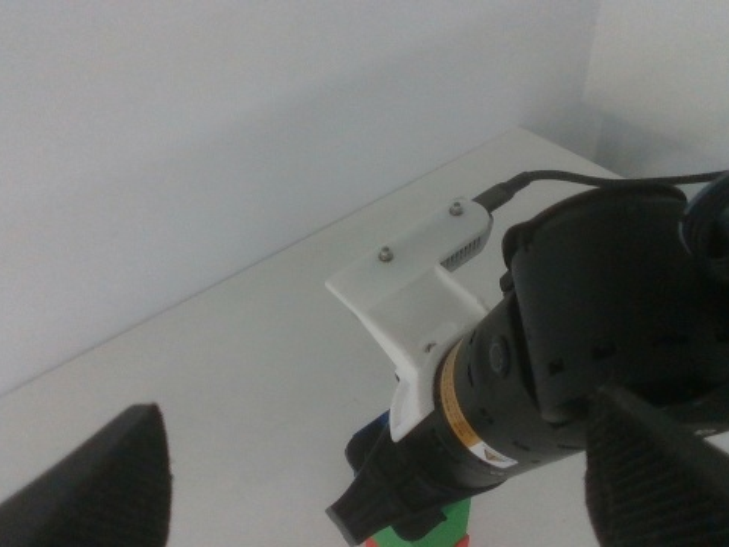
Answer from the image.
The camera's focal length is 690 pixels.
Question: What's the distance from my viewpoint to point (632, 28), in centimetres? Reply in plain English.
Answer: The distance from the camera to point (632, 28) is 88.1 centimetres.

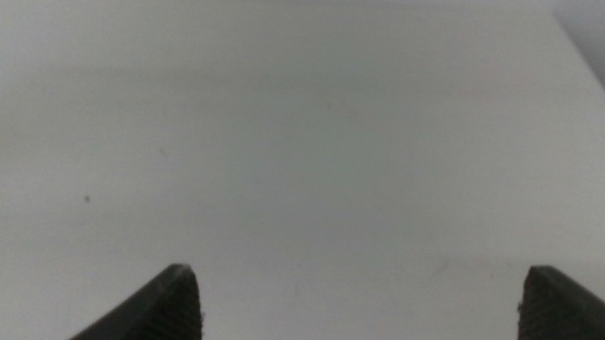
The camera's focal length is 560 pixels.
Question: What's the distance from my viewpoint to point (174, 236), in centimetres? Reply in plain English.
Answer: The distance from the camera to point (174, 236) is 32.1 centimetres.

